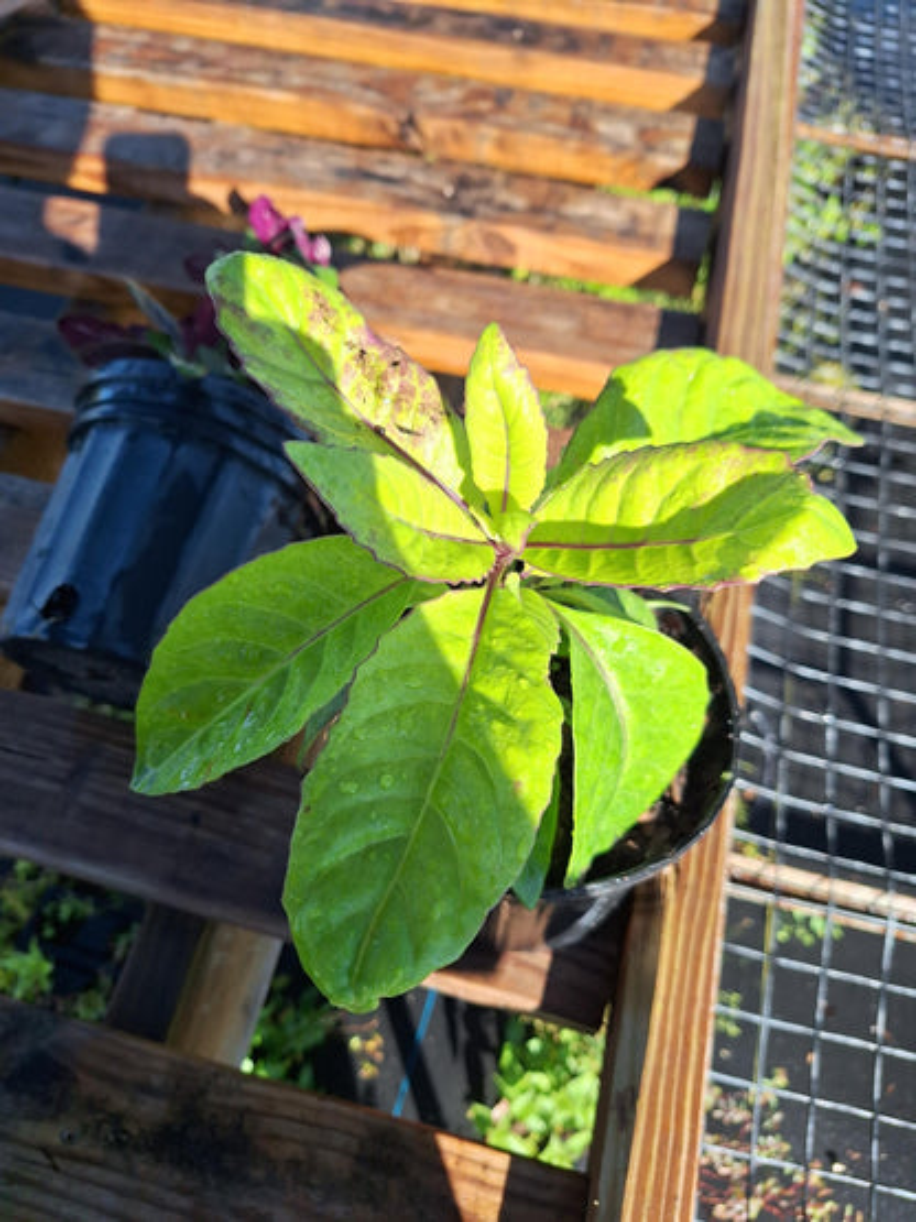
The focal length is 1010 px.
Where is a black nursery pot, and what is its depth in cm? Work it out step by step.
Pixel: (648, 835)
Opposite edges: (547, 945), (732, 685)
Size in pixels = sqrt((732 - 547)**2 + (945 - 685)**2) = 319 px
Real size ~ 14.2 cm
Distance = focal length * real size / size in pixels = 1010 * 14.2 / 319 = 45.0 cm
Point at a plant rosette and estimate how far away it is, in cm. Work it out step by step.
Pixel: (470, 617)
Opposite edges: (285, 901), (661, 353)
Size in pixels = sqrt((661 - 285)**2 + (901 - 353)**2) = 665 px
Real size ~ 23.7 cm
Distance = focal length * real size / size in pixels = 1010 * 23.7 / 665 = 36.0 cm
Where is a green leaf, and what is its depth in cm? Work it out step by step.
Pixel: (426, 793)
Opposite edges: (337, 1000), (509, 591)
Size in pixels = sqrt((509 - 337)**2 + (1000 - 591)**2) = 444 px
Real size ~ 14.3 cm
Distance = focal length * real size / size in pixels = 1010 * 14.3 / 444 = 32.5 cm
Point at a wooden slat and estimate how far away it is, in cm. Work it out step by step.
Pixel: (525, 318)
Opposite edges: (344, 287), (696, 340)
Size in pixels = sqrt((696 - 344)**2 + (340 - 287)**2) = 356 px
Real size ~ 23.5 cm
Distance = focal length * real size / size in pixels = 1010 * 23.5 / 356 = 66.7 cm
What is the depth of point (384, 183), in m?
0.724
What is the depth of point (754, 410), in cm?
41.3
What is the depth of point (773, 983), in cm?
53.9
